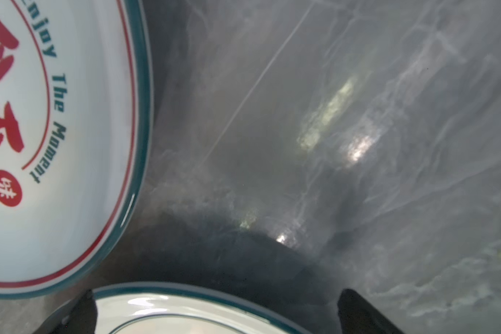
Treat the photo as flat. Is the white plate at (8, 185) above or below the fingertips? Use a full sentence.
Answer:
In the photo, the white plate at (8, 185) is above the fingertips.
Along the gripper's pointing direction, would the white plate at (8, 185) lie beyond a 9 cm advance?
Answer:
no
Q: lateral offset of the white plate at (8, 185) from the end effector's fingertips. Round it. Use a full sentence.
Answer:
Relative to the jaws, the side-to-side position of the white plate at (8, 185) is 11 cm left.
